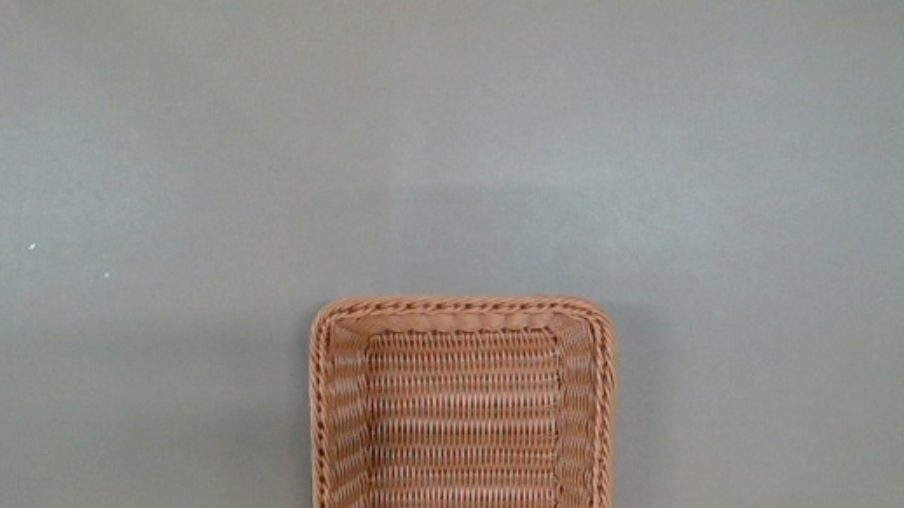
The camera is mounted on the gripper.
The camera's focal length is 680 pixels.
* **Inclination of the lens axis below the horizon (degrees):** 87
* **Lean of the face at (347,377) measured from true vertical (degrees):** 28
